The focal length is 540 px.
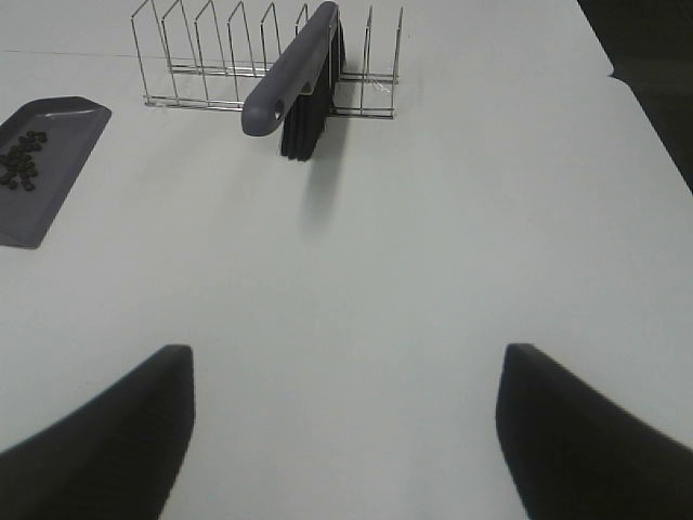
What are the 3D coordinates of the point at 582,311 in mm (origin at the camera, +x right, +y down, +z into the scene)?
(188, 56, 435)

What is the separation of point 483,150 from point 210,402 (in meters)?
0.38

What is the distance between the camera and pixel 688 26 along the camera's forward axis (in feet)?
8.84

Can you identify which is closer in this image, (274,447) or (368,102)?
(274,447)

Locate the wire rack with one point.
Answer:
[218, 55]

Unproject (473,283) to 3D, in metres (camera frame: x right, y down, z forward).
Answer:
(0.106, 0.035, 0.455)

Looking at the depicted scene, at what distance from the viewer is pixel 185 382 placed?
4.34 inches

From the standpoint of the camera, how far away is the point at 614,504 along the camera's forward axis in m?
0.07

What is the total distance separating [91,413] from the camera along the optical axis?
0.09m

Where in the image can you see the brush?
(301, 76)

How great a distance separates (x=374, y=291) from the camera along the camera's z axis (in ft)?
1.47

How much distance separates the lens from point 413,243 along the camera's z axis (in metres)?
0.49

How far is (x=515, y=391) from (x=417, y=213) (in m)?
0.41

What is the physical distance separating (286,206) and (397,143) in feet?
0.51

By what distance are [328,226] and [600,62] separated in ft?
1.54

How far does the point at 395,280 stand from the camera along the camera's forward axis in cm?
45.7

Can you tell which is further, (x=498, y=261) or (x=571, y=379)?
(x=498, y=261)

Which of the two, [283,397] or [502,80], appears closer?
[283,397]

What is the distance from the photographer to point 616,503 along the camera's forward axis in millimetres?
75

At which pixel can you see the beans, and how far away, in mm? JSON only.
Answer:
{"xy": [22, 161], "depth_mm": 550}
